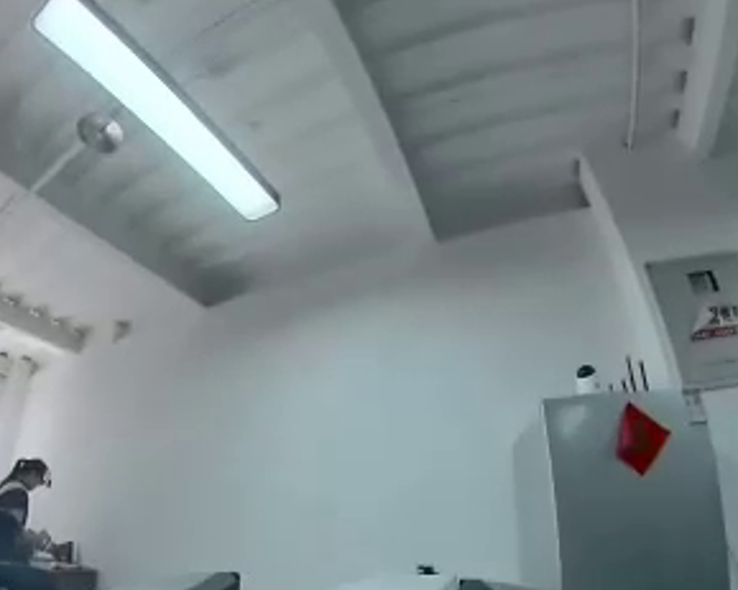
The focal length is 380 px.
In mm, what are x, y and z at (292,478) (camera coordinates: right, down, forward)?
(-386, 914, 1758)

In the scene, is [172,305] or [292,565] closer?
[292,565]

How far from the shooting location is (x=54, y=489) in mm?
2454

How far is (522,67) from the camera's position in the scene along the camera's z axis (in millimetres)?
1574

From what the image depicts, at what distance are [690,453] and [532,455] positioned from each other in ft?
1.518

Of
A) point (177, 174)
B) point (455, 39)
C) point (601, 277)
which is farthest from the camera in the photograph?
point (177, 174)

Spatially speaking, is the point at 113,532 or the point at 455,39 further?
the point at 113,532

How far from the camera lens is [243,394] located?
214.9 centimetres

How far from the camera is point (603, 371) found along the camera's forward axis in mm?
1508

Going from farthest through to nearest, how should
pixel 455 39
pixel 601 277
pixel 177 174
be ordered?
pixel 177 174, pixel 601 277, pixel 455 39

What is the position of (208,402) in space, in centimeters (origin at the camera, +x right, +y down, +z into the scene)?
(-101.3, 64.4, 222.6)

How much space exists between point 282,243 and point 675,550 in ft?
7.870

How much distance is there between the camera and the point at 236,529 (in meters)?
1.717

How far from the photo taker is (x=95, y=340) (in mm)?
3161

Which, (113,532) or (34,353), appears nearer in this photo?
(113,532)

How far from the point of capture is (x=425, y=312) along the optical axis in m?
1.980

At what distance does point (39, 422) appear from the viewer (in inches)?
118.32

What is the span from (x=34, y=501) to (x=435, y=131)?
434.5 cm

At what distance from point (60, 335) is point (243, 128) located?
2.853 metres

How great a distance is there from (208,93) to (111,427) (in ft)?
8.022

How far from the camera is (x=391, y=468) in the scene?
1.613 meters

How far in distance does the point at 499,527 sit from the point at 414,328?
1023 millimetres

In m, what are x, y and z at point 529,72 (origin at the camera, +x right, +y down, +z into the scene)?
(0.687, -0.984, 1.589)
